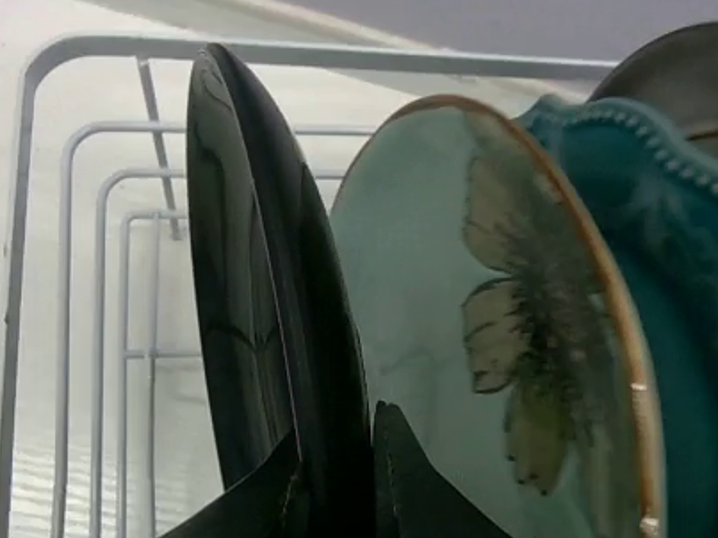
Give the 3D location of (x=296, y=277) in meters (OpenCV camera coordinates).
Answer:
(-0.010, 0.001, 0.112)

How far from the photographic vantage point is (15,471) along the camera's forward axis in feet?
0.909

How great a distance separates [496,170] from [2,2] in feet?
0.987

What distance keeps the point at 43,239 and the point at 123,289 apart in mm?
42

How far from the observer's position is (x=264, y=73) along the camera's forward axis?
1.205 ft

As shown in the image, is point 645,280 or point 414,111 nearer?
point 645,280

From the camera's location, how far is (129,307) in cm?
31.0

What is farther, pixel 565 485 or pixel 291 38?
pixel 291 38

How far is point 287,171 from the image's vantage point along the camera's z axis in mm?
122

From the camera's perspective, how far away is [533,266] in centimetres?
15.6

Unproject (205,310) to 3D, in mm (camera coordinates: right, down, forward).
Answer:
(-46, 13, 213)

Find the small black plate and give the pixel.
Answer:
(273, 310)

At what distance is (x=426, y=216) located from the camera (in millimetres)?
202

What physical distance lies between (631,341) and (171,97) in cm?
28.8

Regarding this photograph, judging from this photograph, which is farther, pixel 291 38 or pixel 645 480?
pixel 291 38

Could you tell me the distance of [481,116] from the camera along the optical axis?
165mm

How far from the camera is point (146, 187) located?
0.332 m

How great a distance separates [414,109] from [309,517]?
12.7 centimetres
